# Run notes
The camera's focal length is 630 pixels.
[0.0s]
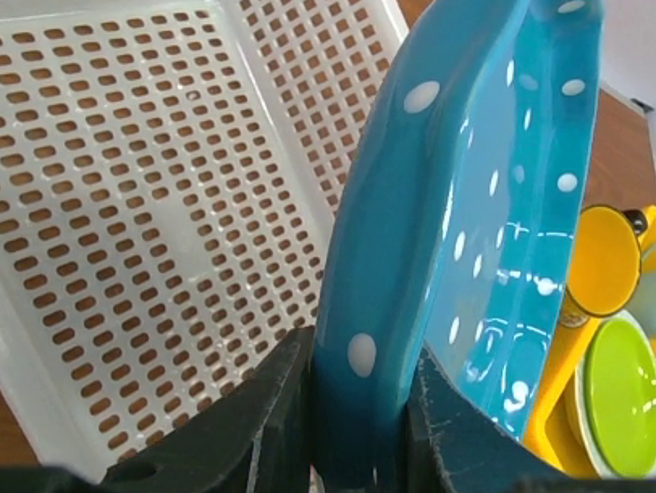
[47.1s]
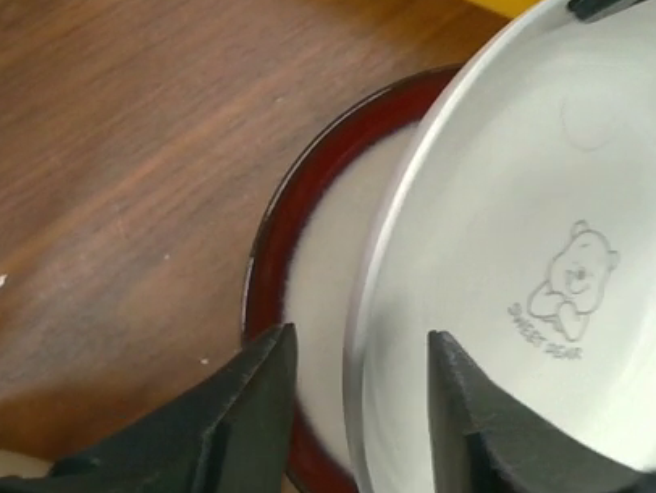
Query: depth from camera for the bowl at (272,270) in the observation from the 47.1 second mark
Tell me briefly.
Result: Somewhere near 237mm.
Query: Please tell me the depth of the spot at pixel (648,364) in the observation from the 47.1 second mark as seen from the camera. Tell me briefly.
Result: About 222mm from the camera.
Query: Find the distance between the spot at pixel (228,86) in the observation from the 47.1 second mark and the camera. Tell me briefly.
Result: Around 276mm.
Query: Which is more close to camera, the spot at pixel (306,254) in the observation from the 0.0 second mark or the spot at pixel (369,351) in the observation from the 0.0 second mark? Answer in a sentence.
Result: It looks like the spot at pixel (369,351) in the observation from the 0.0 second mark is nearer.
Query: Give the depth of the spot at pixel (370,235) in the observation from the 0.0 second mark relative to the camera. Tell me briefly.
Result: About 109mm from the camera.
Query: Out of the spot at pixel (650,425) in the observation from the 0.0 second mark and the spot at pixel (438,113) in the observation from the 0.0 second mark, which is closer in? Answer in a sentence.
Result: The spot at pixel (438,113) in the observation from the 0.0 second mark is closer to the camera.
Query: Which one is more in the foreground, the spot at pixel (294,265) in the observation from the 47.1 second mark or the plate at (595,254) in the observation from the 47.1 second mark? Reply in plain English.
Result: Closer: the plate at (595,254) in the observation from the 47.1 second mark
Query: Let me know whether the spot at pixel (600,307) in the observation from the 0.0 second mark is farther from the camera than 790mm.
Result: nope
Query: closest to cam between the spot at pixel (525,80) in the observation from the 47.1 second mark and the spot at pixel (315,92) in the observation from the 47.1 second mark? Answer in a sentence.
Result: It's the spot at pixel (525,80) in the observation from the 47.1 second mark.
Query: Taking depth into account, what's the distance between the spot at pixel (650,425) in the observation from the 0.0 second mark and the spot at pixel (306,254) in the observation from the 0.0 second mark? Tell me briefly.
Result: Just about 423mm.
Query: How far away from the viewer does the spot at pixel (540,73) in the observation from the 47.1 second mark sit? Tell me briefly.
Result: 169mm from the camera.
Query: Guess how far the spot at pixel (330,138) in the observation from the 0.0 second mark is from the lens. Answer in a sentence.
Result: The spot at pixel (330,138) in the observation from the 0.0 second mark sits about 402mm away.
